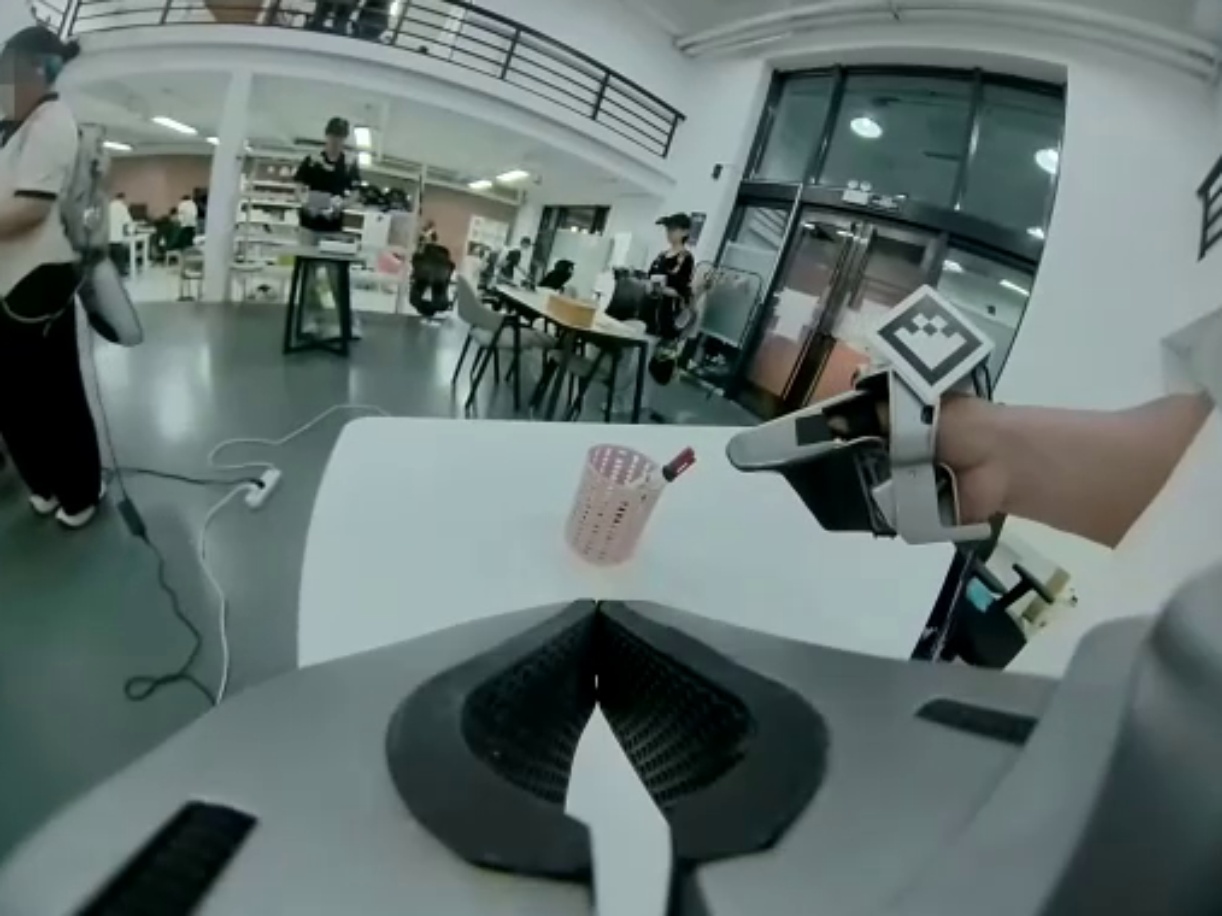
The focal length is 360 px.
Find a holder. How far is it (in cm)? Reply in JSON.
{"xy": [608, 507], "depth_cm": 33.9}
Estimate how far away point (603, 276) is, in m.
5.145
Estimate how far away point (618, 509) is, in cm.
33.8
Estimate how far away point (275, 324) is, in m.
2.592
